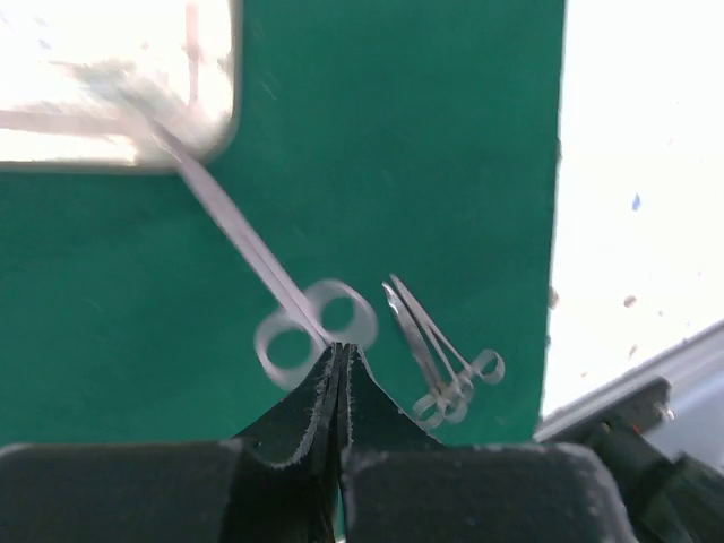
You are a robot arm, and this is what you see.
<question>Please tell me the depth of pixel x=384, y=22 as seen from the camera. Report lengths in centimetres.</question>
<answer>22.5 centimetres</answer>
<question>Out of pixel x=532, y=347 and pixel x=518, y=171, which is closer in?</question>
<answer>pixel x=518, y=171</answer>
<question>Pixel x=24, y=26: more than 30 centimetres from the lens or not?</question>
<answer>no</answer>
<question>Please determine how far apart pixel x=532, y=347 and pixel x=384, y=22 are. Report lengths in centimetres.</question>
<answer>27.2 centimetres</answer>
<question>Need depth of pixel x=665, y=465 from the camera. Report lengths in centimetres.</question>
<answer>40.0 centimetres</answer>
